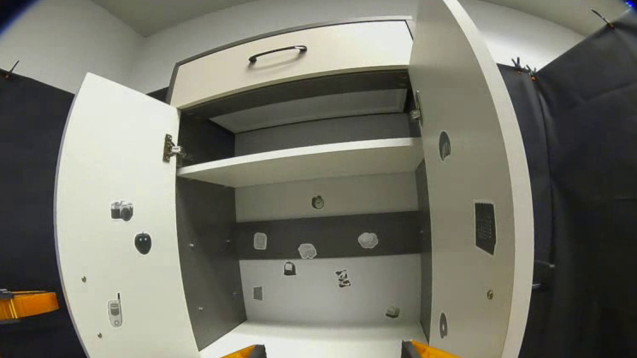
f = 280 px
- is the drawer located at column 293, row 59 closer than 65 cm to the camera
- yes
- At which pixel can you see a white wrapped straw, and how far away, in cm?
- not in frame
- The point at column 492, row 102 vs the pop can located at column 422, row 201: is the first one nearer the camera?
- not in this picture
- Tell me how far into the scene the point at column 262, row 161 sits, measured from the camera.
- around 49.8 cm
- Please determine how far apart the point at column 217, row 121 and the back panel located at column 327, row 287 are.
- around 60.2 cm
